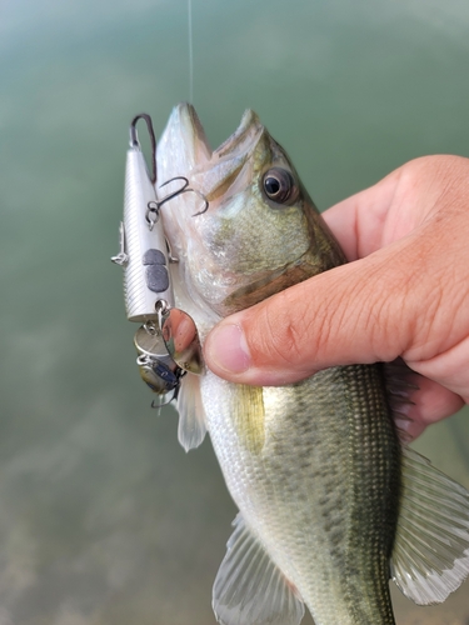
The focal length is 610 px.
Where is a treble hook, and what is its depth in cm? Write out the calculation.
Location: (170, 196)
Edges: (146, 211), (196, 190)
Span in pixels = √((196 - 146)² + (211 - 190)²) = 54 px
Physical span ≈ 1.6 cm
Distance from the camera = focal length · physical span / span in pixels = 610 · 1.6 / 54 = 18.1 cm
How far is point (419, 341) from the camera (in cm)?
17.1
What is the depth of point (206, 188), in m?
0.175
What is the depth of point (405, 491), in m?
0.188
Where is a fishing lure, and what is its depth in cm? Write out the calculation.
Location: (154, 276)
Edges: (134, 119), (169, 399)
Span in pixels = √((169 - 134)² + (399 - 119)²) = 282 px
Physical span ≈ 8.3 cm
Distance from the camera = focal length · physical span / span in pixels = 610 · 8.3 / 282 = 18.0 cm
